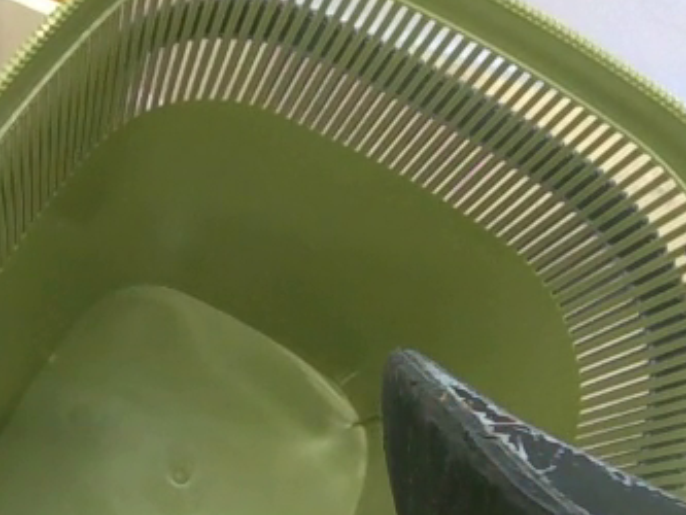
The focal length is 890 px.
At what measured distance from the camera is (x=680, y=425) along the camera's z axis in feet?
1.083

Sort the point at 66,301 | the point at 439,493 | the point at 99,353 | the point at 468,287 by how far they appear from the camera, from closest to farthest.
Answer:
the point at 439,493 → the point at 468,287 → the point at 66,301 → the point at 99,353

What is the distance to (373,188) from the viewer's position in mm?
401

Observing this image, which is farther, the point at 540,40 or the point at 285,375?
the point at 285,375

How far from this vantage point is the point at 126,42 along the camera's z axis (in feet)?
0.972

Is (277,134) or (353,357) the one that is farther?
(353,357)

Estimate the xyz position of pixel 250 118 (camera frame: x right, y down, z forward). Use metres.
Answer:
(-0.041, -0.060, 0.377)

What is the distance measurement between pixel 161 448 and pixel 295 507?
0.277 feet

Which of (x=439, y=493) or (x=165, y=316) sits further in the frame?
(x=165, y=316)

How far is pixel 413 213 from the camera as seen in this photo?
40.3 centimetres

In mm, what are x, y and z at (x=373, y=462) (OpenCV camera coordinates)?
(16, 120, 534)

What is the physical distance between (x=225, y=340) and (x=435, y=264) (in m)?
0.168

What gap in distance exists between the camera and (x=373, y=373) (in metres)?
0.526

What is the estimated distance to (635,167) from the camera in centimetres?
33.2

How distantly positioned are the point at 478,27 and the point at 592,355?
0.140m

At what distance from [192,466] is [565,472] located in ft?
1.422

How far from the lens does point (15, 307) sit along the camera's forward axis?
1.203 ft

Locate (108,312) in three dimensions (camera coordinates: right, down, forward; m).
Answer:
(-0.140, 0.032, 0.514)

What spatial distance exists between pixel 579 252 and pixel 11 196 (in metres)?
0.218

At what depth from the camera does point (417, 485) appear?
12.8cm

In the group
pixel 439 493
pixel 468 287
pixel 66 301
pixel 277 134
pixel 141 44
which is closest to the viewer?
pixel 439 493

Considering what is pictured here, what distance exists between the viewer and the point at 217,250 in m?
0.485

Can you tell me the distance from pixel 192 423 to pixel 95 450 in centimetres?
5.8
